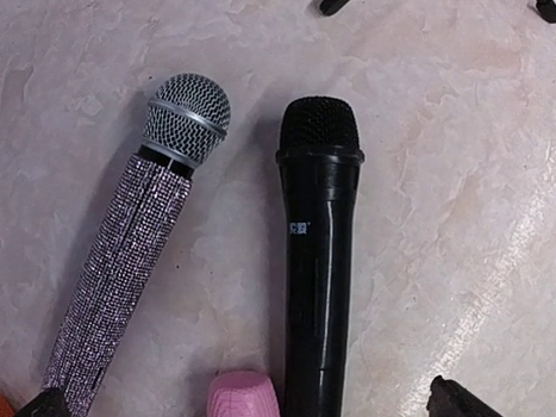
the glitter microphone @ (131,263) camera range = 23 cm
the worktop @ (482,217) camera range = 26 cm
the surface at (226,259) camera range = 26 cm
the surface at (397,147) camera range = 26 cm
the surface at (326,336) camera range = 22 cm
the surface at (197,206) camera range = 26 cm
